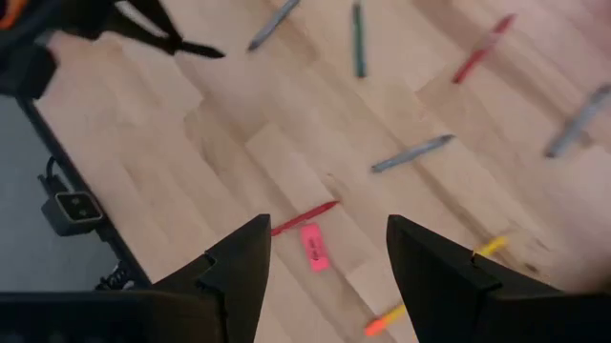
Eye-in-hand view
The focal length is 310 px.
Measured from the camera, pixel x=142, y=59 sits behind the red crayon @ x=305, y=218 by 5.9 cm.
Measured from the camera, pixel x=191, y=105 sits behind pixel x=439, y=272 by 31.1 cm.
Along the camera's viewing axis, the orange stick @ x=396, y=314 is 31.7 cm out.
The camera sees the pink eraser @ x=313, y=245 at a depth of 33.9 cm.
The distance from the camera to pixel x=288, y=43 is 36.4 cm.
